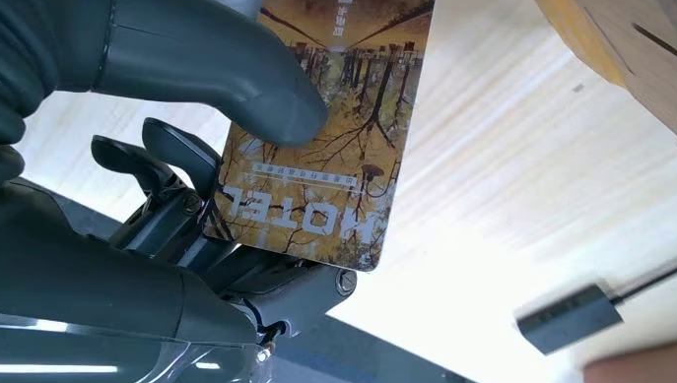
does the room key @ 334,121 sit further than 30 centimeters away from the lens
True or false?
False.
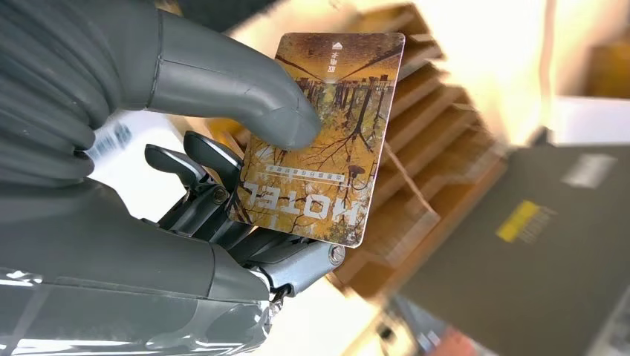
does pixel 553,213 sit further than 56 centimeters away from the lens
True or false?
False.
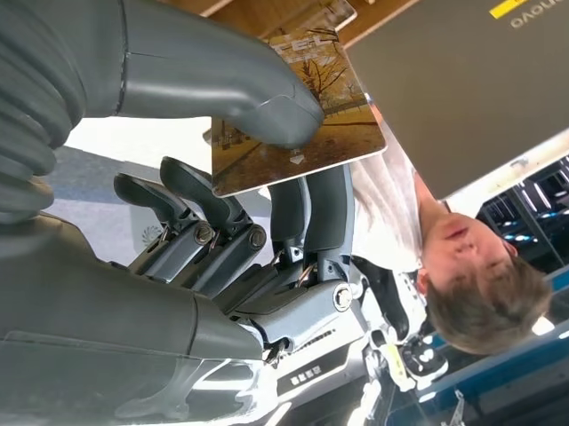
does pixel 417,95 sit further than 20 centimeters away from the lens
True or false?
True.
